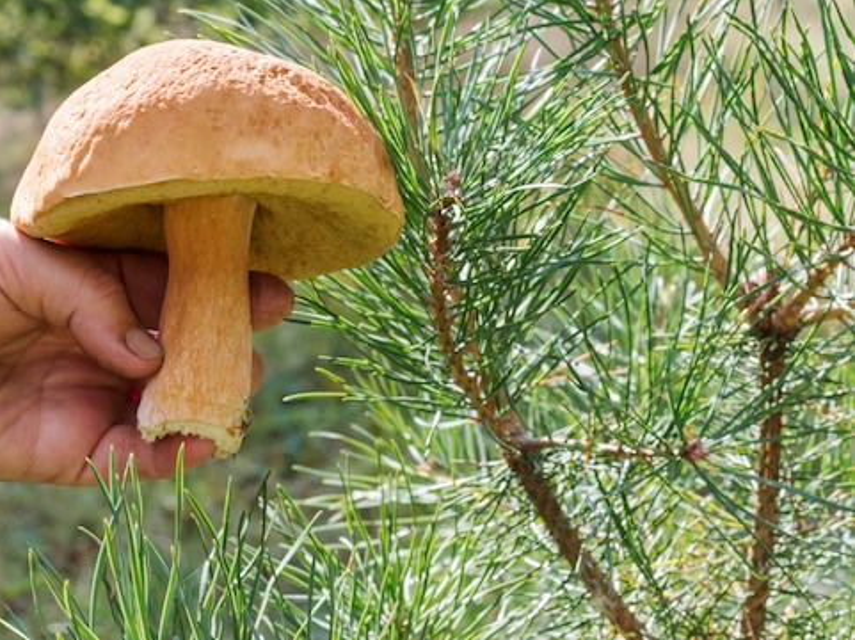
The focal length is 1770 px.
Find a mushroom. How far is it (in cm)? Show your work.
Location: (212, 203)
Edges: (198, 43), (230, 452)
Size in pixels = √((230 − 198)² + (452 − 43)²) = 410 px
Real size ≈ 14.0 cm
Depth = focal length × real size ÷ size in pixels = 1770 × 14.0 ÷ 410 = 60.4 cm
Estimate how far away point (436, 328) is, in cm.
65.8
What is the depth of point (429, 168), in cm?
62.7
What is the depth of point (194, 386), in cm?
65.1
